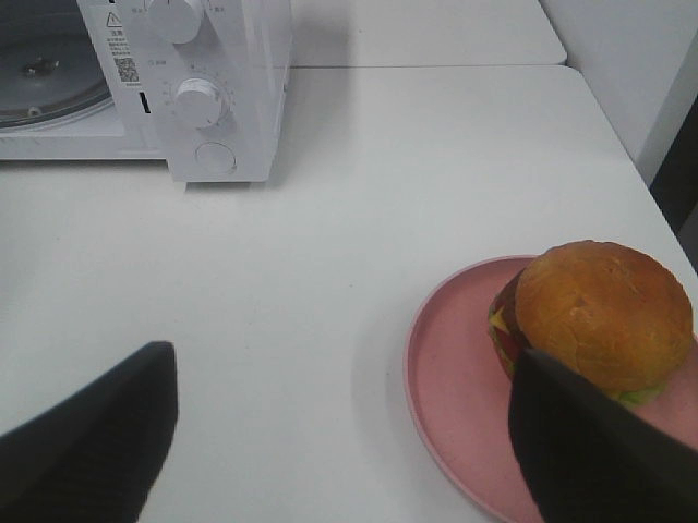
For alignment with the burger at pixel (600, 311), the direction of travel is right.
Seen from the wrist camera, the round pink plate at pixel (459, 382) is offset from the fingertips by 0.08 m right.
